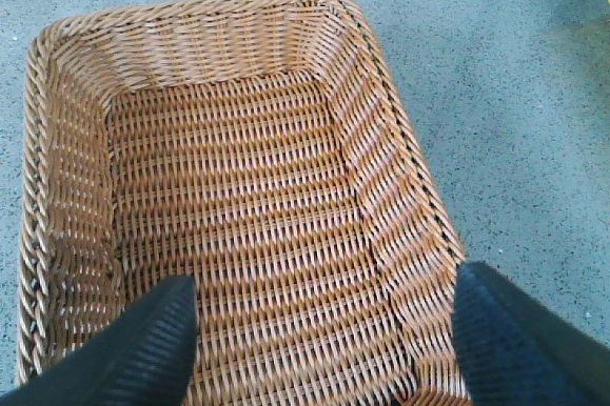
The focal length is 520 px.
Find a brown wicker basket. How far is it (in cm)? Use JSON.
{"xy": [221, 140], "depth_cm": 39.8}
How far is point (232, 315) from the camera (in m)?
0.332
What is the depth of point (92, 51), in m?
0.387
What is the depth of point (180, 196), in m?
0.372
